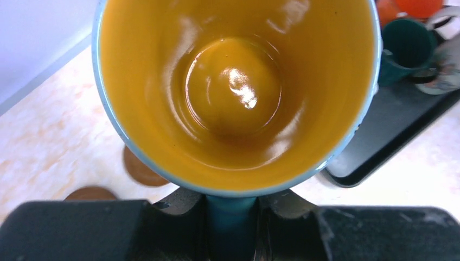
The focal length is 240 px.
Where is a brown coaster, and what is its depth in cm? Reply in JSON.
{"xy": [142, 174], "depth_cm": 40.1}
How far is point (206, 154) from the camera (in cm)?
10.0
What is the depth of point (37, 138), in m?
0.42
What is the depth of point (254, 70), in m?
0.13
